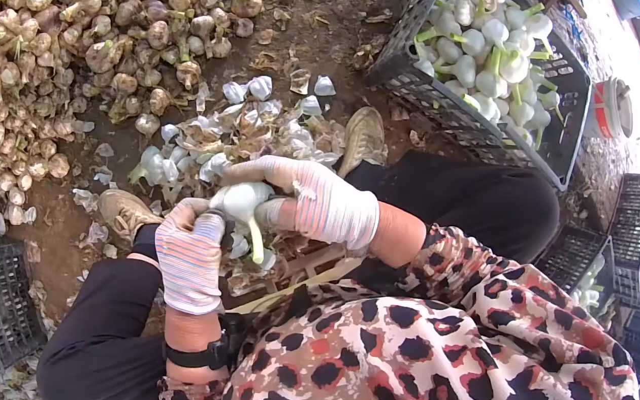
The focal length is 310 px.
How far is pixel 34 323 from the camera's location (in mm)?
532

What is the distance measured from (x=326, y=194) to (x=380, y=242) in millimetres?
78

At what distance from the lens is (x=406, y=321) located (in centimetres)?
25.4

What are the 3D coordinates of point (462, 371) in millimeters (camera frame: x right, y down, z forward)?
(107, 124, 185)

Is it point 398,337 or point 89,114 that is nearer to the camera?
point 398,337

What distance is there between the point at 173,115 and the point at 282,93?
25.4 centimetres

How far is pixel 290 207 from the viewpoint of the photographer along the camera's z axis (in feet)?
0.97

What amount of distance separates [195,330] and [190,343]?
0.02m

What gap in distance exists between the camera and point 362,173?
25.22 inches

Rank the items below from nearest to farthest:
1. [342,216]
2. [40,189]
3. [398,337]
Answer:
[398,337] < [342,216] < [40,189]

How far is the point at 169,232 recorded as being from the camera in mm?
293

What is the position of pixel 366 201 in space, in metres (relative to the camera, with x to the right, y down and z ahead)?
(0.047, 0.002, 0.316)

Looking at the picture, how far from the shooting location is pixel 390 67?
53.0 centimetres

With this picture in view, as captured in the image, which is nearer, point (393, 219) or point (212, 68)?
point (393, 219)

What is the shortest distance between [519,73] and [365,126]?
14.51 inches

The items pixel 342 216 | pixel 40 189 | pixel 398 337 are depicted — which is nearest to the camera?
pixel 398 337

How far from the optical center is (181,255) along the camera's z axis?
0.29 m

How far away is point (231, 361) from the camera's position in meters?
0.34

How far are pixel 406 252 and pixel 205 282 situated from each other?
0.21 meters

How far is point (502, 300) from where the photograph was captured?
23.6 centimetres

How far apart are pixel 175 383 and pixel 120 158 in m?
0.56

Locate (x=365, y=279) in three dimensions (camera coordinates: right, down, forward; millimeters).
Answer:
(59, 100, 386)

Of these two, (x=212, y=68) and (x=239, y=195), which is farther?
(x=212, y=68)
